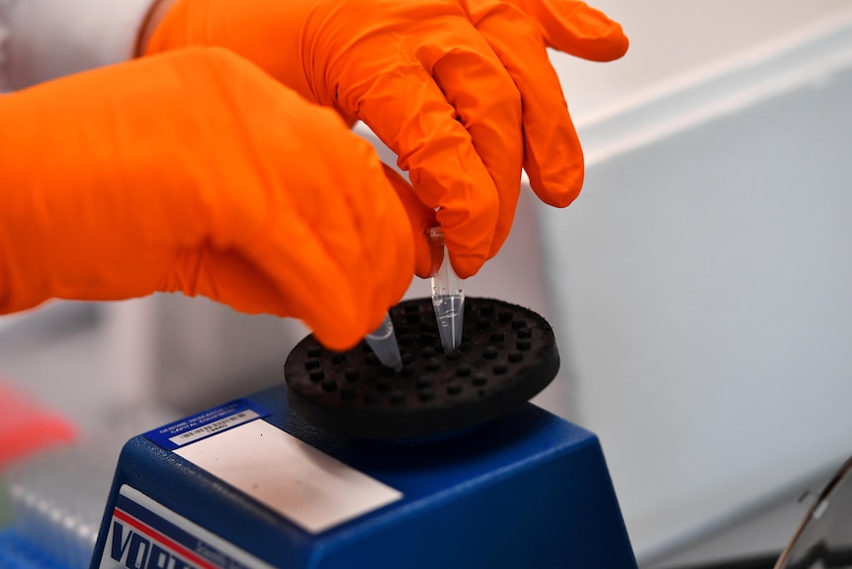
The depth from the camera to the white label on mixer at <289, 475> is 401 millimetres.
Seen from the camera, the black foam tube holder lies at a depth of 401 millimetres.
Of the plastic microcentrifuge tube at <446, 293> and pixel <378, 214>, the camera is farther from the plastic microcentrifuge tube at <446, 293>.
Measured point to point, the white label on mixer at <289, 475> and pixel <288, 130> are 98 millimetres apart.
